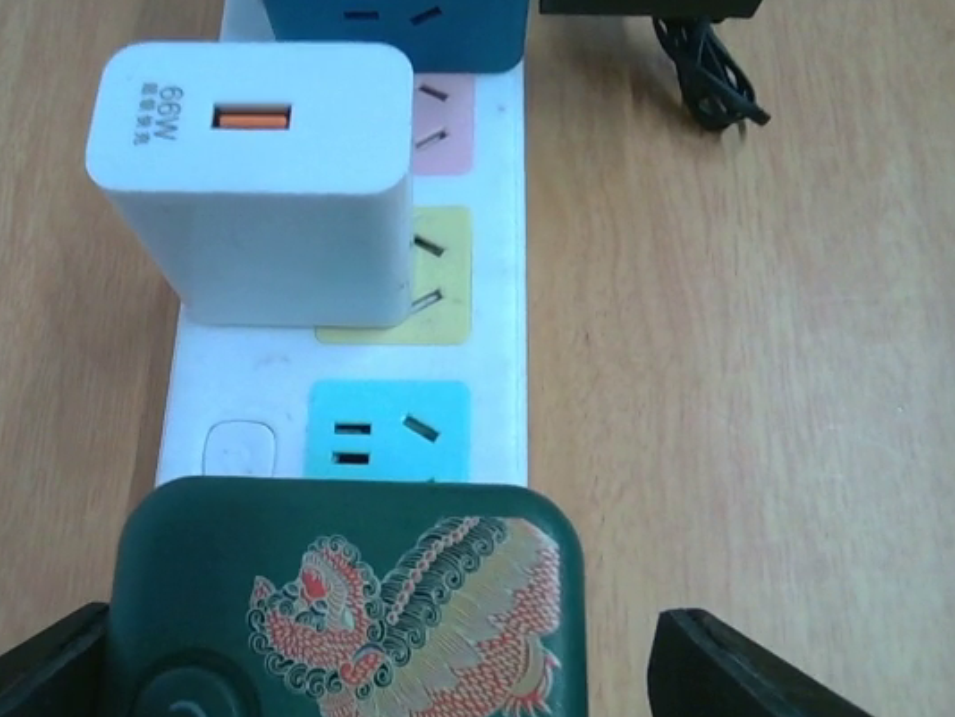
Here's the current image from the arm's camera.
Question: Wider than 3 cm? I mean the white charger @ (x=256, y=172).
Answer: yes

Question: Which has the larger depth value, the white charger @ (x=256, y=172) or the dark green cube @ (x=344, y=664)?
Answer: white charger

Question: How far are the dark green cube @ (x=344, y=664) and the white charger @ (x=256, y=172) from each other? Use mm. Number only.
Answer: 71

